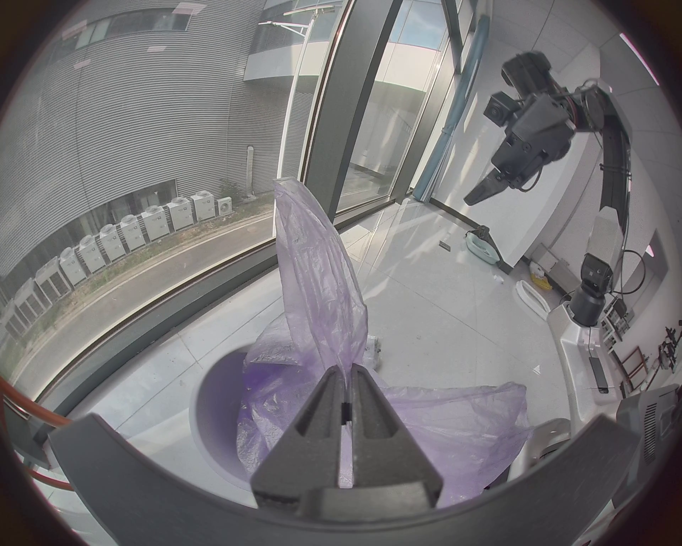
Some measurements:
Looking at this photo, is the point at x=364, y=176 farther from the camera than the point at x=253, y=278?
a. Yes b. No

a.

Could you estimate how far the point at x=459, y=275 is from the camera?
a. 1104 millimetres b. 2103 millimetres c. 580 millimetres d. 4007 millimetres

a.

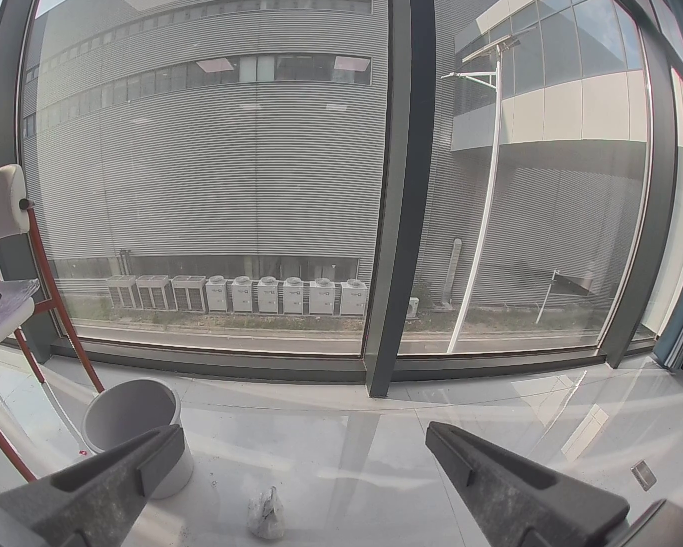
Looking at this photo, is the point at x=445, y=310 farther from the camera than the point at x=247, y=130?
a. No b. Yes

b.

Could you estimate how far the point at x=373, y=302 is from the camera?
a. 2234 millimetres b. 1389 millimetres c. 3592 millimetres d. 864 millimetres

d.

